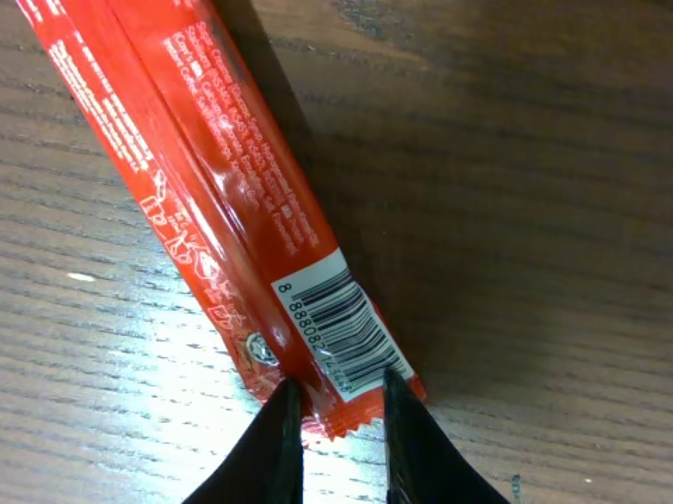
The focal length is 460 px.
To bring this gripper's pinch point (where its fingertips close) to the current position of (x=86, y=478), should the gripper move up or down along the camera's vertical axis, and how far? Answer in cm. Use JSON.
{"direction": "down", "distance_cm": 1.8}

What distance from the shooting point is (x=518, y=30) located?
7.9 cm

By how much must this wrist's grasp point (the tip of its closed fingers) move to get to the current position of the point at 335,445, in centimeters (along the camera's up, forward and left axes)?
(-0.8, 0.5, -0.1)

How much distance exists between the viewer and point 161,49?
0.250 ft

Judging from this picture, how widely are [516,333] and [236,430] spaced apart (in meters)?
0.06

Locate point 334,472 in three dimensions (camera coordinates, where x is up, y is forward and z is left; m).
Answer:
(-0.050, 0.102, 0.000)

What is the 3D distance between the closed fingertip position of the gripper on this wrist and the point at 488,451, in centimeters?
3.5

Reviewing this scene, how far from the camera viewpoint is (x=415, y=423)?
0.07 meters

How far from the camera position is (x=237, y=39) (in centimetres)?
8.1

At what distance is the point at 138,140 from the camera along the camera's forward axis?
0.263 feet

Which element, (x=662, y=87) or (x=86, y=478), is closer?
(x=662, y=87)

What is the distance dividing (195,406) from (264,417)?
32 mm

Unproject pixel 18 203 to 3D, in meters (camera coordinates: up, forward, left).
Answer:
(0.010, 0.090, 0.063)

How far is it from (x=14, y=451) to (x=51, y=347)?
0.096 feet

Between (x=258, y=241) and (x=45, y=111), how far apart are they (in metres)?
0.05

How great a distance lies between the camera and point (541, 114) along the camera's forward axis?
3.24 inches

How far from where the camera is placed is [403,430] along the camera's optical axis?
0.07m

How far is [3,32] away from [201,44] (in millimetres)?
39

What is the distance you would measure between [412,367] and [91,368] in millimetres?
69

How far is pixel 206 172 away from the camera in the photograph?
80mm

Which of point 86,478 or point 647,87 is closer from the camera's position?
point 647,87

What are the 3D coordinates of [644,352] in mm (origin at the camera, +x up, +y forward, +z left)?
(-20, 92, -63)

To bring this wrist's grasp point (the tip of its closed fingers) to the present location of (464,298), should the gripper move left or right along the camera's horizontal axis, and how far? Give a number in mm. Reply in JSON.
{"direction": "right", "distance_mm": 26}

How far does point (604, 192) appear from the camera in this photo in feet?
0.28
